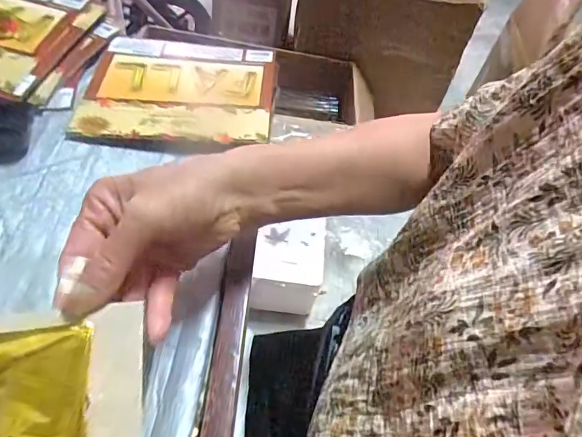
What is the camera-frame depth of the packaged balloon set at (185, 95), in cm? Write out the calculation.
Opposite edges: (74, 110), (270, 128)
Real size across the line of sight ~ 21.7 cm
Size in the image = sqrt((270 - 74)**2 + (128 - 110)**2) = 197 px
Focal length ~ 430 px
Distance = focal length * real size / size in the image = 430 * 21.7 / 197 = 47.4 cm
